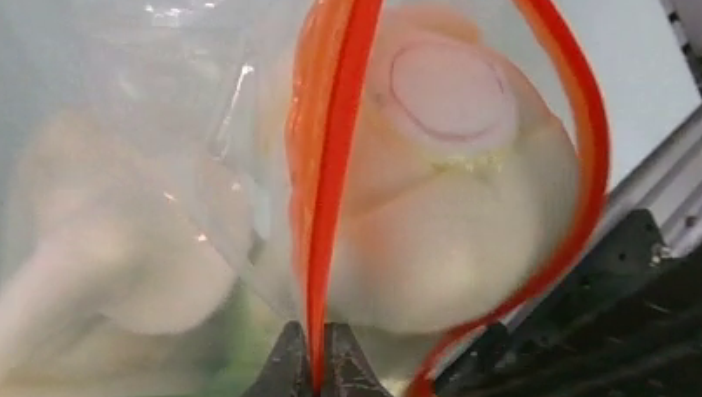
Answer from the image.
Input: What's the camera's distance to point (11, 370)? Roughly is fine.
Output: 321 mm.
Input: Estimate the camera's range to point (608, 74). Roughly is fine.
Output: 573 mm.
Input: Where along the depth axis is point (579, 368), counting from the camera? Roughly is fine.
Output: 137 mm.
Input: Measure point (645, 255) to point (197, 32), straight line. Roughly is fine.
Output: 357 mm.
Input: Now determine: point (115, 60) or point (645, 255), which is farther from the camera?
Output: Point (645, 255).
